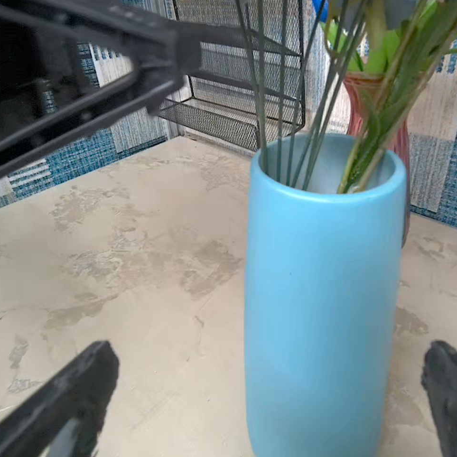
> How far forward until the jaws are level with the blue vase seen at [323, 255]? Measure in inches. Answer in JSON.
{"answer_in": 1.6}
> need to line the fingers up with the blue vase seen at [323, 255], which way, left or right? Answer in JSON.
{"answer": "right"}
